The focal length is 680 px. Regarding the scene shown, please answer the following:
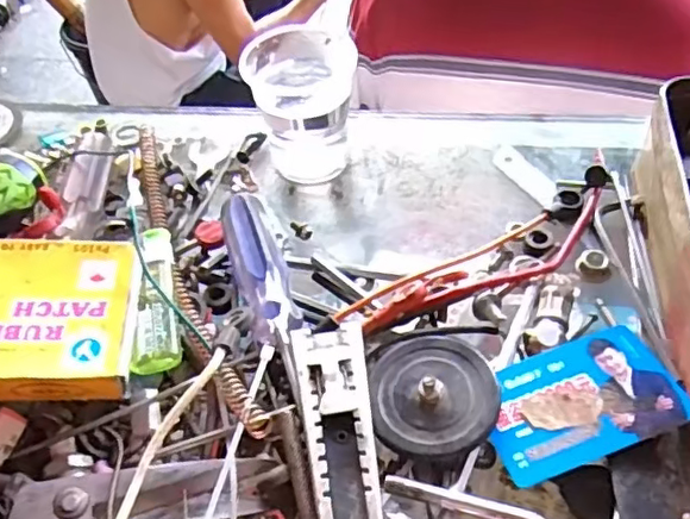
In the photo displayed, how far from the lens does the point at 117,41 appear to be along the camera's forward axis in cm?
148.4

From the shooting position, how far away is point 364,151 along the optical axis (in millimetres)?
442

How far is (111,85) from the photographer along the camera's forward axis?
1544 millimetres

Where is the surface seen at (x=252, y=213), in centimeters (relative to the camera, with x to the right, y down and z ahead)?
(-5.0, -2.5, 37.0)

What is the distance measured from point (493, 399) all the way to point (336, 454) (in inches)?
2.76

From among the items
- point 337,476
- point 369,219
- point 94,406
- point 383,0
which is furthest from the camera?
point 383,0

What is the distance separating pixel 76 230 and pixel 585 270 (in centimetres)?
28.3

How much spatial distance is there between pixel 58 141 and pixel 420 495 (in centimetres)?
35.1

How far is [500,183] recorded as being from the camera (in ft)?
1.368

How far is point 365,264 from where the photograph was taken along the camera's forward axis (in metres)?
0.382

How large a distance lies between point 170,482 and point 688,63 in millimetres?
586

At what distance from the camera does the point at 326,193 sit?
0.422 metres

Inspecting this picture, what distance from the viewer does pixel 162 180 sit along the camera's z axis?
1.403 feet

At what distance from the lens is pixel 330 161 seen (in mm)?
437

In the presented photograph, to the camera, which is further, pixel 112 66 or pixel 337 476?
pixel 112 66

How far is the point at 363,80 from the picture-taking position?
0.742m

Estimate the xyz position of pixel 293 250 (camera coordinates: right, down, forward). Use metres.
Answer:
(-0.030, -0.005, 0.389)

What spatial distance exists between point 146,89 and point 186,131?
3.763ft

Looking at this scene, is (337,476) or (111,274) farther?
(111,274)

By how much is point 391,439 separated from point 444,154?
0.213 m

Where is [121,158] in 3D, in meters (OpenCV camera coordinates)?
(-0.151, -0.068, 0.460)

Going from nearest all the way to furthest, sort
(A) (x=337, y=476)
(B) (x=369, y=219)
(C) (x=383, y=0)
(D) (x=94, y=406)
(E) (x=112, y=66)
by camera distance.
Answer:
(A) (x=337, y=476)
(D) (x=94, y=406)
(B) (x=369, y=219)
(C) (x=383, y=0)
(E) (x=112, y=66)

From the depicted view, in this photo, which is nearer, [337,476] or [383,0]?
[337,476]
